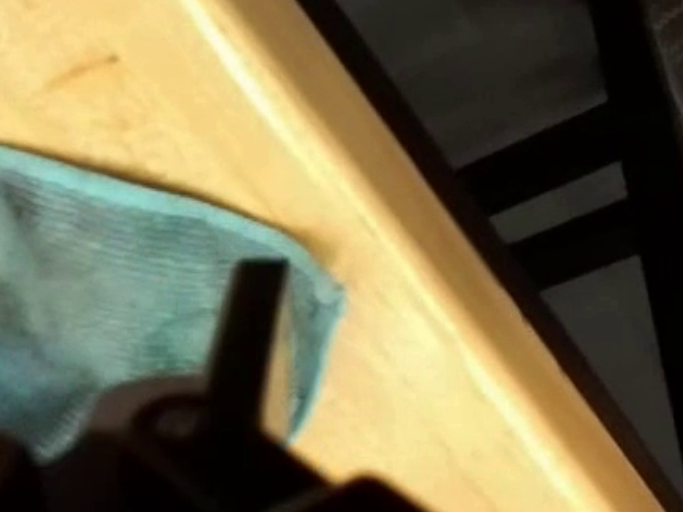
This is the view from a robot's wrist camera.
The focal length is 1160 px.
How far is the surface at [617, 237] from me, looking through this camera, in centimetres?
Looks like 106.9cm.

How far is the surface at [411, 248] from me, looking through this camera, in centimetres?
Looks like 28.0cm.

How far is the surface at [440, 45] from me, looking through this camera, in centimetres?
Looks like 133.4cm.

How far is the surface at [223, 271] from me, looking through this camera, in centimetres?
Looks like 27.1cm.

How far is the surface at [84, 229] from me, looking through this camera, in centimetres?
Looks like 26.1cm.

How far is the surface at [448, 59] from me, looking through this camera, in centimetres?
Looks like 134.4cm.

